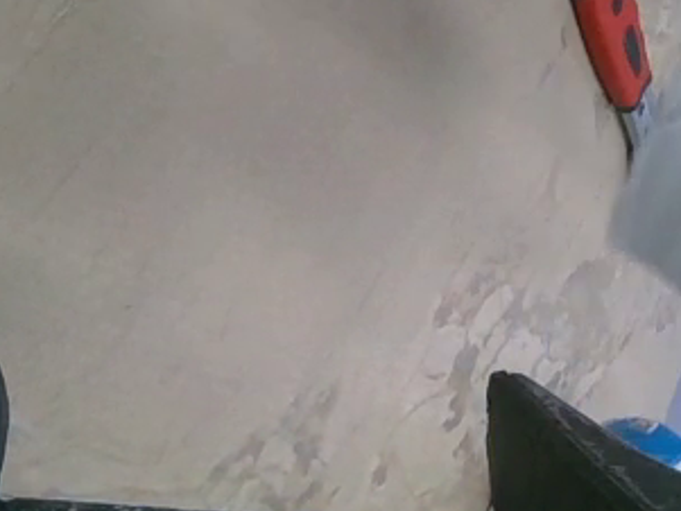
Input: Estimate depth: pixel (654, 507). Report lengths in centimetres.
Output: I'd say 9.1 centimetres.
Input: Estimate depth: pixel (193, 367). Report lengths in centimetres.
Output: I'd say 33.5 centimetres.
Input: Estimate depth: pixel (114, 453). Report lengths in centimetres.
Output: I'd say 31.5 centimetres.
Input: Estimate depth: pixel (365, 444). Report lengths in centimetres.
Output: I'd say 44.5 centimetres.
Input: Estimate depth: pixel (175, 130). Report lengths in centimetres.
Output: I'd say 29.6 centimetres.
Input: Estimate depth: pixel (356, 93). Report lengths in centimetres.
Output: I'd say 36.6 centimetres.
